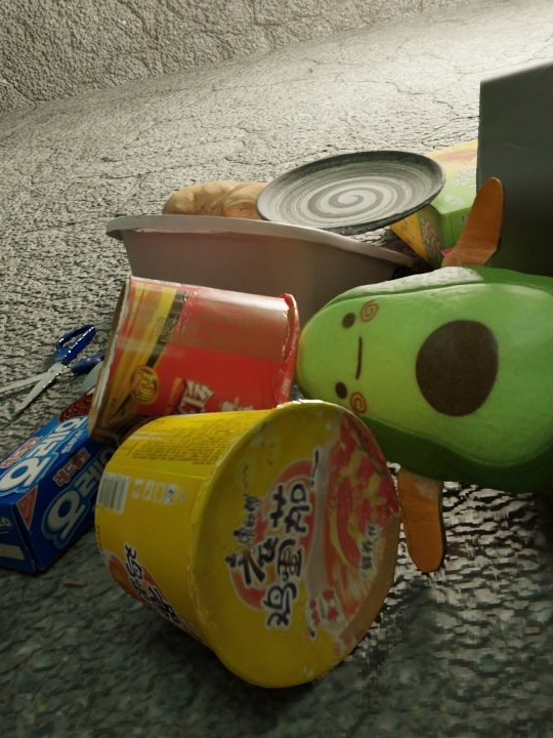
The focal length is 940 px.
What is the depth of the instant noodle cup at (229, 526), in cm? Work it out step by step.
Edge pixels: (97, 543), (399, 543)
Real size ≈ 15.8 cm
Apparent size = 399 - 97 = 302 px
Depth = focal length × real size / apparent size = 940 × 15.8 / 302 = 49.2 cm
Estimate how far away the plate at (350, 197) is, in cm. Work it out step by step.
Edge pixels: (257, 212), (444, 173)
Real size ≈ 18.0 cm
Apparent size = √((444 - 257)² + (212 - 173)²) = 191 px
Depth = focal length × real size / apparent size = 940 × 18.0 / 191 = 88.6 cm
